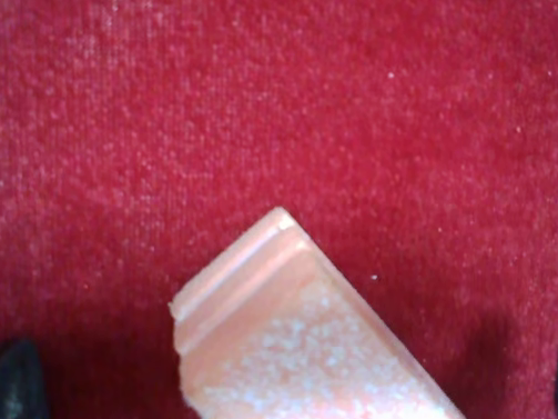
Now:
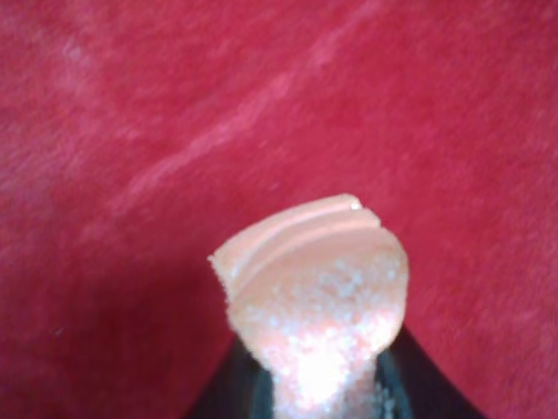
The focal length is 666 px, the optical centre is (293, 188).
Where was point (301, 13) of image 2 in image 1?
out of view
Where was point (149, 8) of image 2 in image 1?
out of view
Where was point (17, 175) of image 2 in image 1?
out of view
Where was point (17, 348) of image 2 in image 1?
out of view
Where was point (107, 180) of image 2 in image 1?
out of view
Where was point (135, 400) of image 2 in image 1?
out of view
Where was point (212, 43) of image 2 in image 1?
out of view
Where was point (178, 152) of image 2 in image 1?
out of view
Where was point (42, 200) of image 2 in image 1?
out of view
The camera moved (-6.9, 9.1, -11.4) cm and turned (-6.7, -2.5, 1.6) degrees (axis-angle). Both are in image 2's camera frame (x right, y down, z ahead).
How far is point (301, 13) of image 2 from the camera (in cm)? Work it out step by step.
In image 1: out of view, so can't triangulate
Depth: about 24.0 cm
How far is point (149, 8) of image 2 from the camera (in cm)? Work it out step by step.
In image 1: out of view, so can't triangulate
Depth: about 23.0 cm
